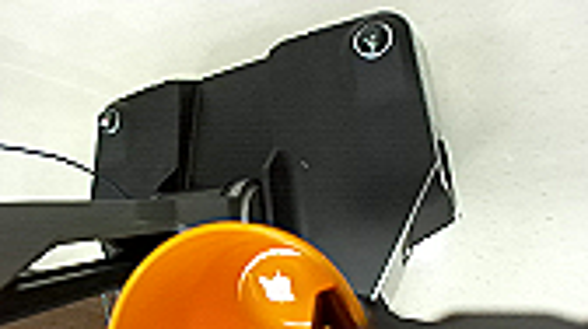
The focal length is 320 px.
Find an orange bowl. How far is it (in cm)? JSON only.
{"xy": [232, 285], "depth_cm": 16.4}
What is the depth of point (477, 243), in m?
0.631
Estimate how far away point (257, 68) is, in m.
0.585
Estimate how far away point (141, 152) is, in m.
0.605
